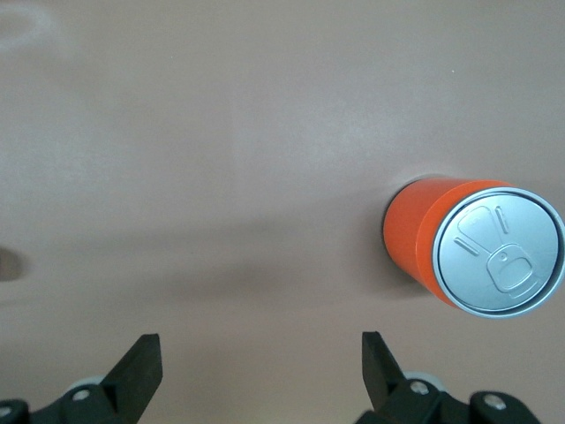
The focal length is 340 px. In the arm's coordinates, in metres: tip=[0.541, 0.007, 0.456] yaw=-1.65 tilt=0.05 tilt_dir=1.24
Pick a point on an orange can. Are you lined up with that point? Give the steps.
Orange can: at (479, 240)
Going straight down, the gripper lands at: (289, 220)
Gap right in the picture ≈ 0.240 m
Gap up in the picture ≈ -0.002 m
Picture right, in the arm's axes = (cos(yaw), sin(yaw)) = (cos(-1.65), sin(-1.65)) = (-0.079, -0.997)
Picture up, in the arm's axes = (-sin(yaw), cos(yaw)) = (0.997, -0.079)
Move = gap right × picture right + gap up × picture up = 0.240 × (-0.079, -0.997) + (-0.002) × (0.997, -0.079) = (-0.021, -0.239) m
New position = tip + move = (0.541, 0.007) + (-0.021, -0.239) = (0.520, -0.232) m
Distance to move = √((-0.021)² + (-0.239)²) = 0.240 m
Lined up (within 0.02 m)? 0.240 ≥ 0.02, so no
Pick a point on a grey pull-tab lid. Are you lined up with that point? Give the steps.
Grey pull-tab lid: at (499, 242)
Going straight down, the gripper lands at: (289, 220)
Gap right in the picture ≈ 0.263 m
Gap up in the picture ≈ -0.005 m
Picture right, in the arm's axes = (cos(yaw), sin(yaw)) = (cos(-1.65), sin(-1.65)) = (-0.079, -0.997)
Picture up, in the arm's axes = (-sin(yaw), cos(yaw)) = (0.997, -0.079)
Move = gap right × picture right + gap up × picture up = 0.263 × (-0.079, -0.997) + (-0.005) × (0.997, -0.079) = (-0.026, -0.262) m
New position = tip + move = (0.541, 0.007) + (-0.026, -0.262) = (0.515, -0.255) m
Distance to move = √((-0.026)² + (-0.262)²) = 0.263 m
Lined up (within 0.02 m)? 0.263 ≥ 0.02, so no
